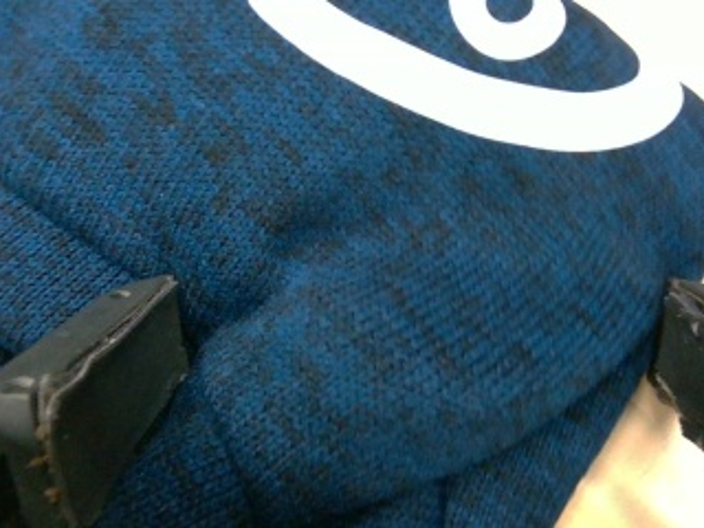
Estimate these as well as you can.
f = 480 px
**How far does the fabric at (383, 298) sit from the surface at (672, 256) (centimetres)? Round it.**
Around 6 cm

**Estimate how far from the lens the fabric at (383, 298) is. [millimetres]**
Around 82 mm

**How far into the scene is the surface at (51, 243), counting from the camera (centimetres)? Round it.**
Around 9 cm

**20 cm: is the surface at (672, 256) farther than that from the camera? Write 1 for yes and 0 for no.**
0

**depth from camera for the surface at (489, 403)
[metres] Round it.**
Around 0.08 m

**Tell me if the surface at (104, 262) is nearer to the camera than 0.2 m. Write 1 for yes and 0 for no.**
1

